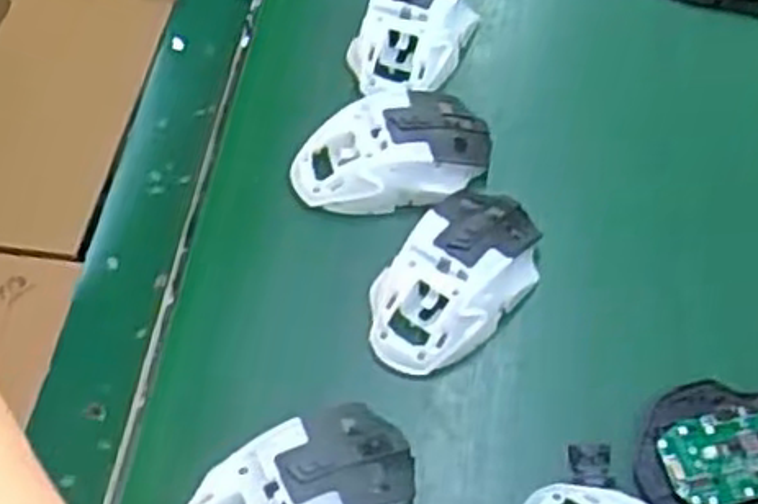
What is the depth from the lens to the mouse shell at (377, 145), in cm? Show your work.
Edges: (288, 171), (489, 132)
Real span across the view ≈ 11.9 cm
Span in pixels = √((489 − 288)² + (171 − 132)²) = 205 px
Focal length ≈ 1020 px
Depth = focal length × real span / span in pixels = 1020 × 11.9 / 205 = 59.2 cm
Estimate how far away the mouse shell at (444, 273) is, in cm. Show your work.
Edges: (521, 205), (379, 362)
Real span across the view ≈ 11.3 cm
Span in pixels = √((521 − 379)² + (362 − 205)²) = 212 px
Depth = focal length × real span / span in pixels = 1020 × 11.3 / 212 = 54.4 cm
